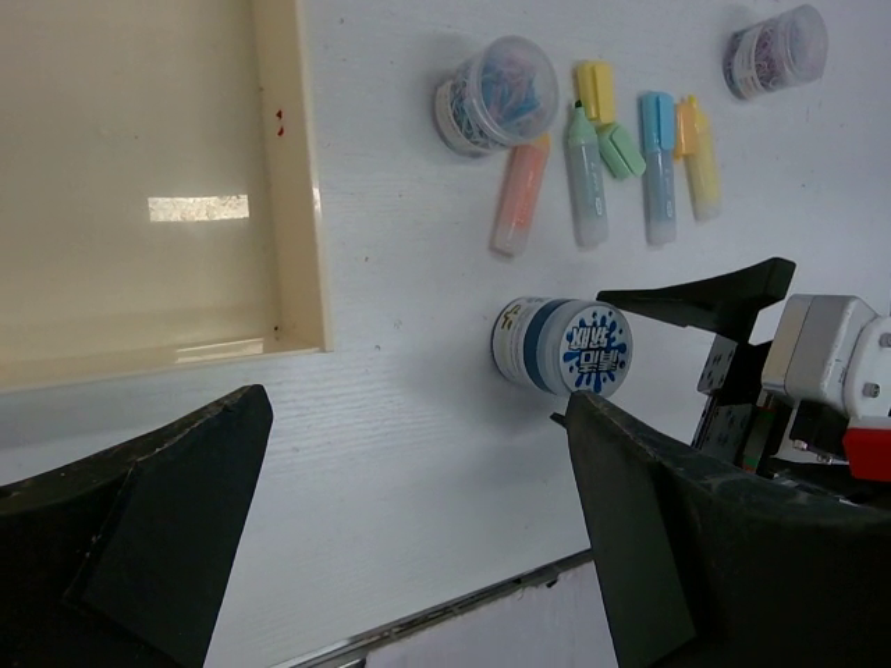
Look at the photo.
**Question:** how much to nudge the hand left or right for the beige tray @ 159,194
**Answer:** It comes to 0.138 meters left.

**Question:** The blue-lidded jar @ 558,347 is to the right of the end effector, true?
**Answer:** Yes

**Question:** What is the remaining forward travel for the fingers to reach the blue-lidded jar @ 558,347?
**Answer:** 0.121 meters.

**Question:** Robot self-check: advance 0.31 meters in gripper direction; still short of the beige tray @ 159,194?
**Answer:** No

